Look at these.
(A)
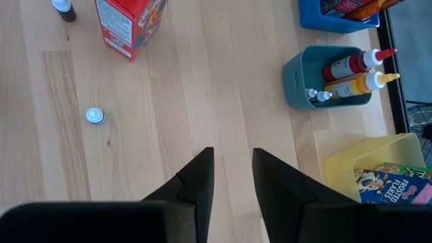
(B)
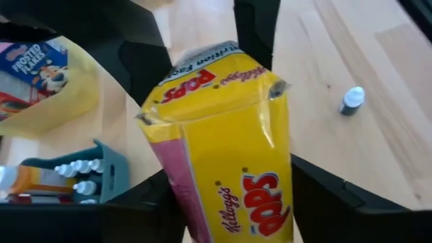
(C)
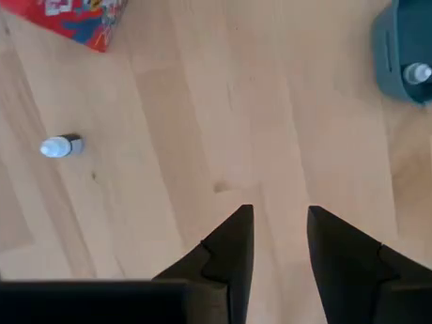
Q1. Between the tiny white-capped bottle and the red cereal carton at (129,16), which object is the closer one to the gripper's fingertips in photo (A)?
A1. The red cereal carton

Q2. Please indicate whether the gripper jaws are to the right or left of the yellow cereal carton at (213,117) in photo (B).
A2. Right

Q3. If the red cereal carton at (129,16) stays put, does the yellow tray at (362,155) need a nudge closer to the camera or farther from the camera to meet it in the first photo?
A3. Closer

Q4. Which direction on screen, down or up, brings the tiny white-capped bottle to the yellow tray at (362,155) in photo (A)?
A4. Down

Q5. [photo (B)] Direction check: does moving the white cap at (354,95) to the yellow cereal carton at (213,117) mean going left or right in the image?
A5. Left

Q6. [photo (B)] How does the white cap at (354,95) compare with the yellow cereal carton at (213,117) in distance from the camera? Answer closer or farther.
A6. Farther

